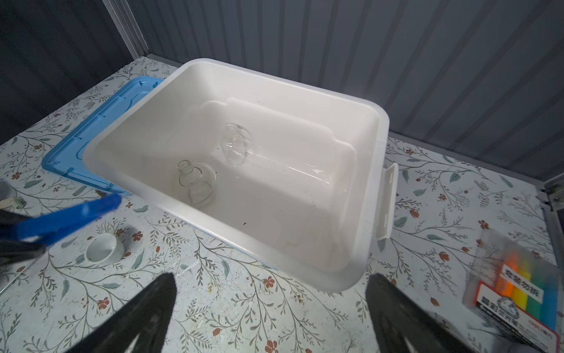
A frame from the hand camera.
Which way along the left-right axis of the frame is the hand from the white bin seen at (290,83)? Format: JSON
Answer:
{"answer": "left"}
which way does the small white dish seen at (103,247) need to move to get to the white bin seen at (290,83)? left or right? Format: JSON
Answer:
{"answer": "right"}
